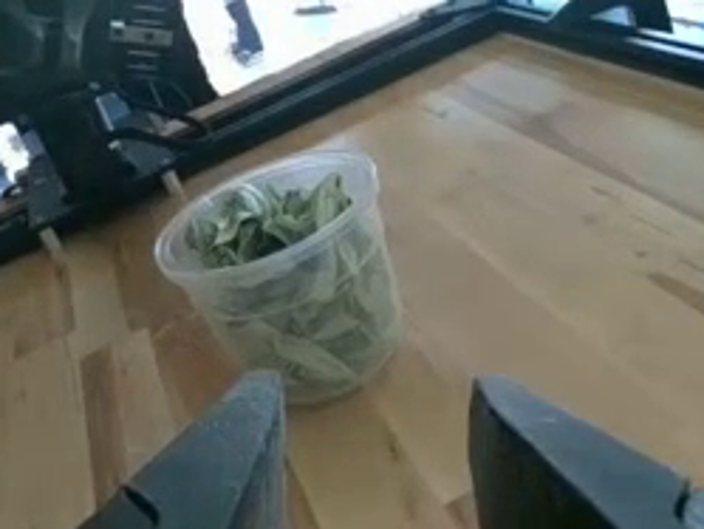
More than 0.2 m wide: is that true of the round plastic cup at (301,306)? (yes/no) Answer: No
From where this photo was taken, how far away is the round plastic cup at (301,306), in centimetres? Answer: About 38.3 cm
